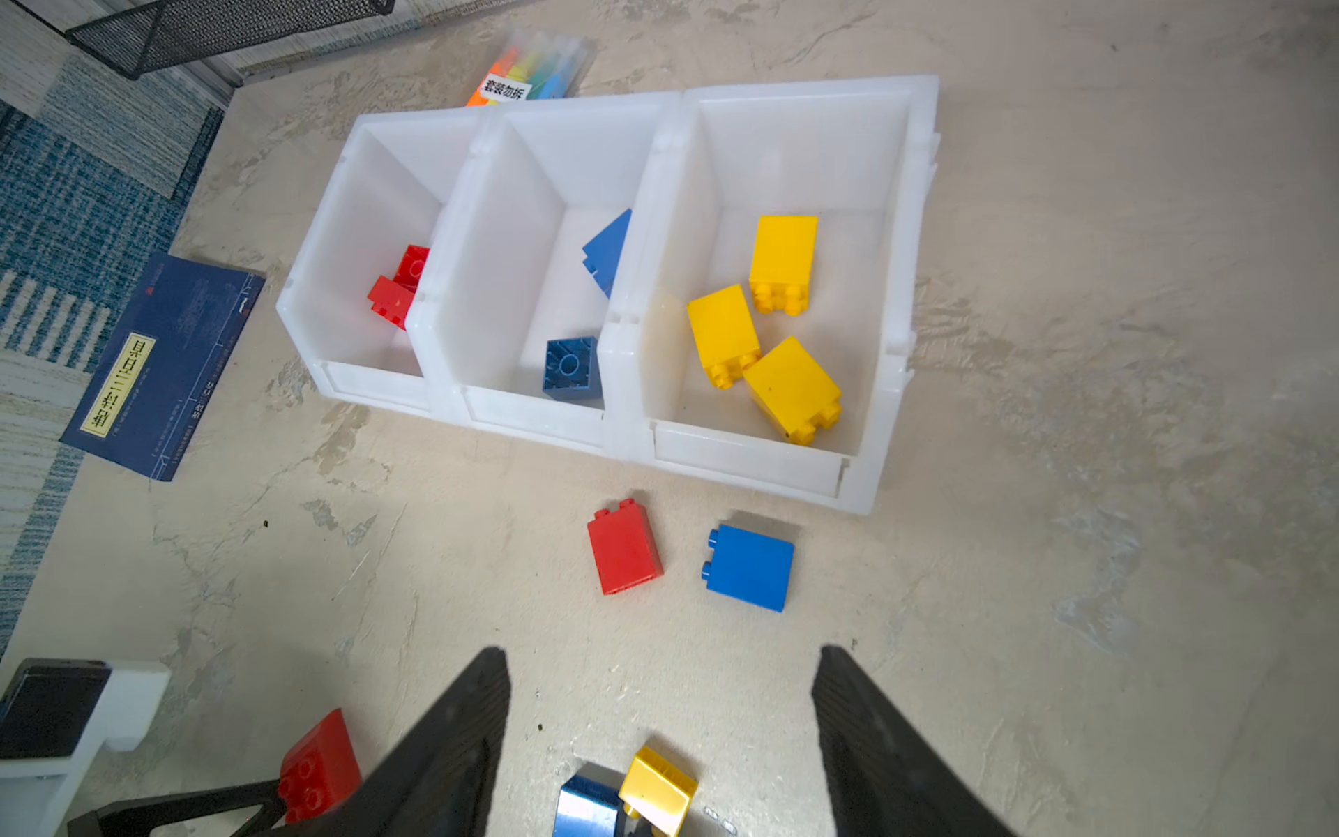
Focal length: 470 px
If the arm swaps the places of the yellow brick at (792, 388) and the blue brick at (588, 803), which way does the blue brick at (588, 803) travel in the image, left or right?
right
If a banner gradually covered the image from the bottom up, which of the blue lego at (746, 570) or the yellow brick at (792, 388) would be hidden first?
the blue lego
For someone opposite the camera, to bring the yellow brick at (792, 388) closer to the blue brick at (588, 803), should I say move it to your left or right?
right
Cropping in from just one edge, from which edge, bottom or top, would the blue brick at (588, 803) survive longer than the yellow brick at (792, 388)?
top
